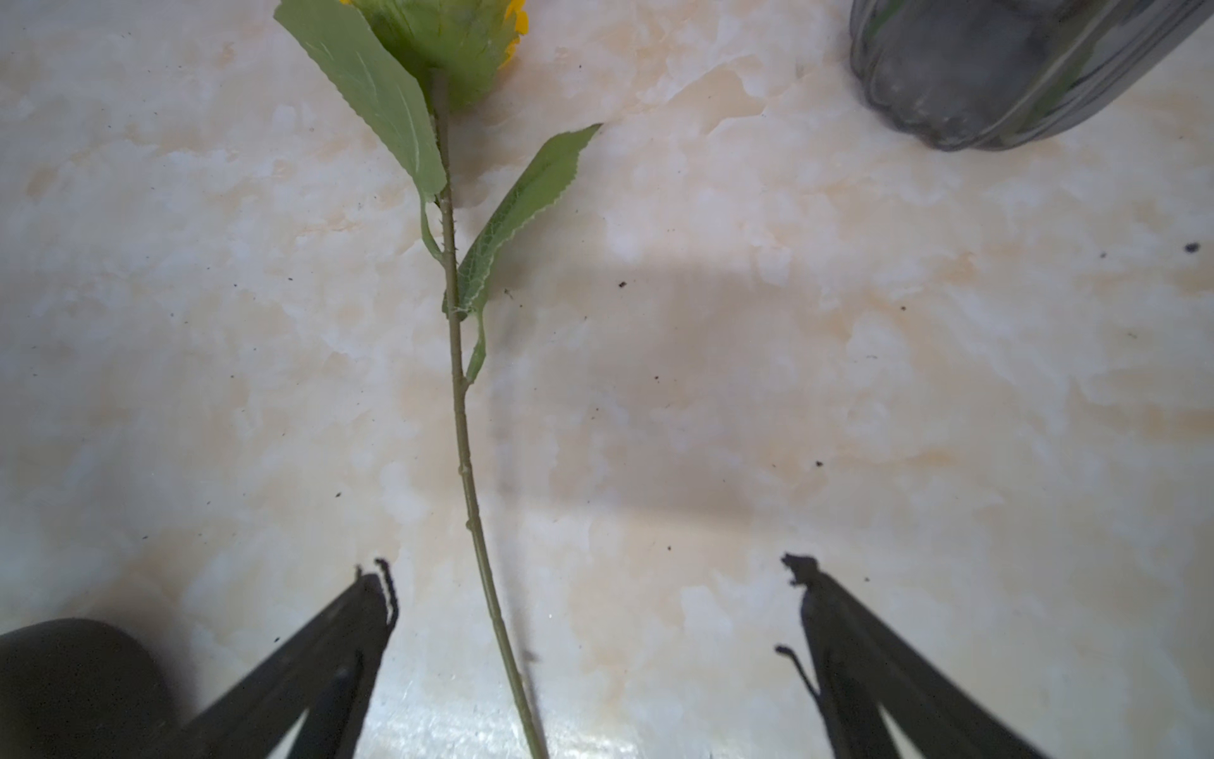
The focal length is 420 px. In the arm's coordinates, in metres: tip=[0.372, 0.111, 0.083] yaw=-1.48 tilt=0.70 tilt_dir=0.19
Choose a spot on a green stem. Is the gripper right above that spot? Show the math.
Green stem: pixel (482, 560)
Going straight down, the gripper lands at: (610, 550)
Offset right in the image: about -0.047 m
Offset up in the image: about -0.003 m
Image right, in the arm's axes = (cos(yaw), sin(yaw)) = (cos(-1.48), sin(-1.48)) = (0.091, -0.996)
Image up, in the arm's axes = (-sin(yaw), cos(yaw)) = (0.996, 0.091)
Move = offset right * image right + offset up * image up = -0.047 * (0.091, -0.996) + (-0.003) * (0.996, 0.091) = (-0.007, 0.047) m
Goal = tip + move = (0.372, 0.111) + (-0.007, 0.047) = (0.365, 0.158) m
Length of the move = sqrt((-0.007)^2 + 0.047^2) = 0.048 m
Lined up (within 0.02 m)? 0.048 >= 0.02, so no
